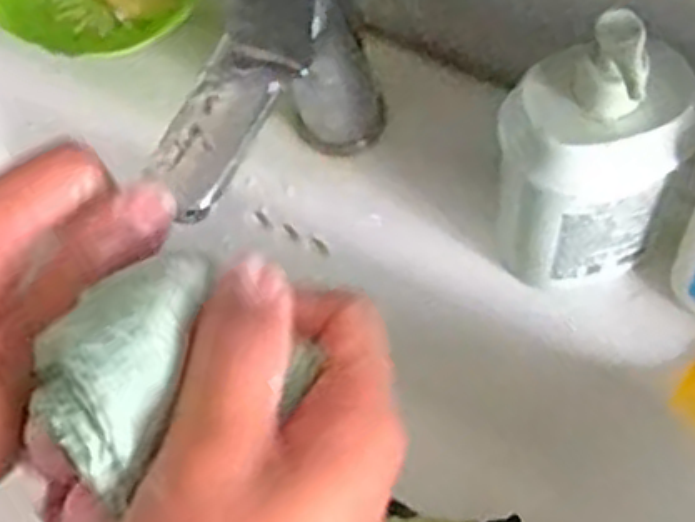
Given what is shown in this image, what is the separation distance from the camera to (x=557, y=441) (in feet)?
1.906

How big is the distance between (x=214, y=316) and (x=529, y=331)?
1.021 feet

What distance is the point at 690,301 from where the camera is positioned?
536 mm

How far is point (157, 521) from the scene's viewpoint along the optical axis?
273mm

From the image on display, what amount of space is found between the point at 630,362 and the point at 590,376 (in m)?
0.023

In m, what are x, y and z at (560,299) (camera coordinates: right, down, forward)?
(0.112, 0.020, 0.574)

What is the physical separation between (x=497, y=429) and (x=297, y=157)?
18.5 centimetres

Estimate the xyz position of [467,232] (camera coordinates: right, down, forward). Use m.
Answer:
(0.065, -0.015, 0.595)

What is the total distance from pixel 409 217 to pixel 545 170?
14.1cm

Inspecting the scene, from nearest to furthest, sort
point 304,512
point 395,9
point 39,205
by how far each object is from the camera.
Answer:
point 304,512 → point 39,205 → point 395,9

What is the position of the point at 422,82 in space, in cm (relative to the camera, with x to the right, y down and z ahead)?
(4.1, -9.8, 61.1)

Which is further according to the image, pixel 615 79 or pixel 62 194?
pixel 615 79

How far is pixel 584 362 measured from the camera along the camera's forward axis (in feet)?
1.862

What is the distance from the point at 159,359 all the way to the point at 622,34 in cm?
24.2

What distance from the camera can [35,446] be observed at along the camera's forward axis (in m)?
0.300

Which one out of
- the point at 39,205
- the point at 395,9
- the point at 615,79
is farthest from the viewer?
the point at 395,9

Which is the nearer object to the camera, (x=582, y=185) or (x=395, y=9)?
(x=582, y=185)

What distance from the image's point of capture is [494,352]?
0.594m

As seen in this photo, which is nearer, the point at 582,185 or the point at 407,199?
the point at 582,185

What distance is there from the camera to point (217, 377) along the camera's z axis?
28.7 centimetres

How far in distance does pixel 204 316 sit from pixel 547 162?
8.38 inches

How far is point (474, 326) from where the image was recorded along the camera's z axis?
0.596 m

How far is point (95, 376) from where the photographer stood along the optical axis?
10.94 inches
